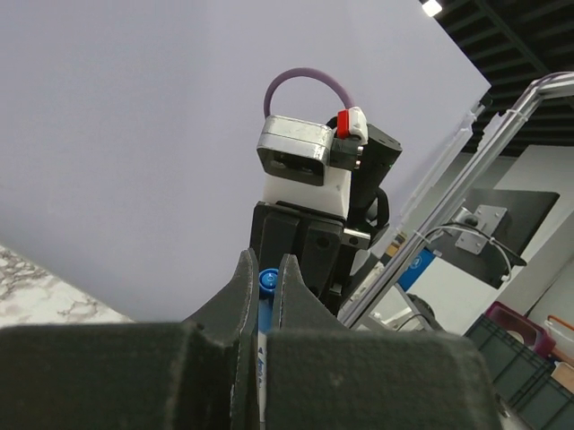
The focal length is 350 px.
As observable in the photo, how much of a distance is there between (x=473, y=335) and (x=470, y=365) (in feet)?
9.521

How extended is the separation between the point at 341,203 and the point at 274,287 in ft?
0.434

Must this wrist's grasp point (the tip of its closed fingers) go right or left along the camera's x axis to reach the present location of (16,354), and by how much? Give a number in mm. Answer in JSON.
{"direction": "left", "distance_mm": 19}

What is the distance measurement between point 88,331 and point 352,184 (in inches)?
10.34

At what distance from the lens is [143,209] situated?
29.70 inches

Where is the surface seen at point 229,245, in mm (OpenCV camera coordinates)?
(-137, 59, 802)

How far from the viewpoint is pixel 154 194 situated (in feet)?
2.468

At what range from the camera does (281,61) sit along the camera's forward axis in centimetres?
73.6

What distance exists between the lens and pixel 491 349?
232.0 cm

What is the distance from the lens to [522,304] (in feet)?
8.650

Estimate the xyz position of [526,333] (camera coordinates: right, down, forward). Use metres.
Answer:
(1.544, 0.744, 2.258)

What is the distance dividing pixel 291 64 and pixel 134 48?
31.5 centimetres

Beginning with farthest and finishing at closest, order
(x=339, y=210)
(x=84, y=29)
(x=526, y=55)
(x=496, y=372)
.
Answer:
(x=526, y=55) > (x=496, y=372) > (x=84, y=29) > (x=339, y=210)

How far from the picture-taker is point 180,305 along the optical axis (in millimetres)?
810

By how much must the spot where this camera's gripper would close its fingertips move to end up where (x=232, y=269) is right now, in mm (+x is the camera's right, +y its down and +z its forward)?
(-125, 97, 666)

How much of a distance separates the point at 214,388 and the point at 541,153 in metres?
4.091

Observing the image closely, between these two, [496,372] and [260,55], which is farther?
[496,372]

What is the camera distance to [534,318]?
2.558 metres

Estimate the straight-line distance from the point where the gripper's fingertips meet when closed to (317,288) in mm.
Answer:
77

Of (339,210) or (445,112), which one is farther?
(445,112)

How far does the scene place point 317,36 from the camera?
2.419 feet

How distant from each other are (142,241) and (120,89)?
12.51 inches

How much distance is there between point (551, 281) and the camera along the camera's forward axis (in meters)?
2.638

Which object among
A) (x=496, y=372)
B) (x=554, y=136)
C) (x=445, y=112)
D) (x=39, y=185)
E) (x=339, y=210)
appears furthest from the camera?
(x=554, y=136)

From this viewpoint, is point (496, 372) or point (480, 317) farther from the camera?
point (480, 317)

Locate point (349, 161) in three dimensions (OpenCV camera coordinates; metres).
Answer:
(0.037, -0.035, 0.214)

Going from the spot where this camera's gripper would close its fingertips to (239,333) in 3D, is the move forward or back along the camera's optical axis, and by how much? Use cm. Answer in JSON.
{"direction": "back", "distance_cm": 7.8}
